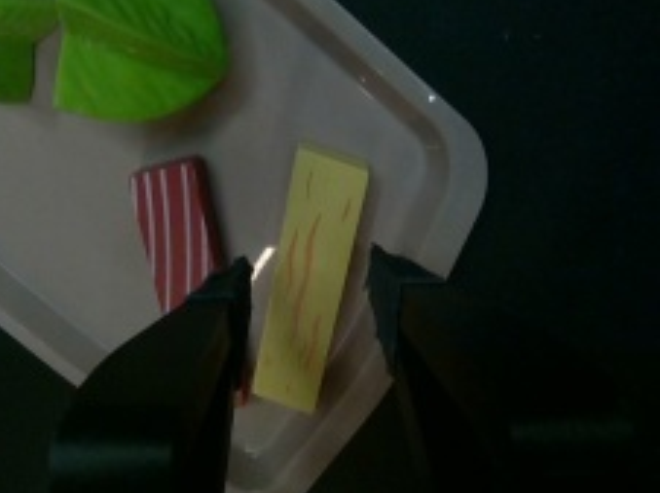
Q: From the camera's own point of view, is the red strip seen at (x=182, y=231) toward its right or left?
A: Left.
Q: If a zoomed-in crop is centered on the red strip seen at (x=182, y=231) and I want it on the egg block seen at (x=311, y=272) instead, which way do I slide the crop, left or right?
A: Right.
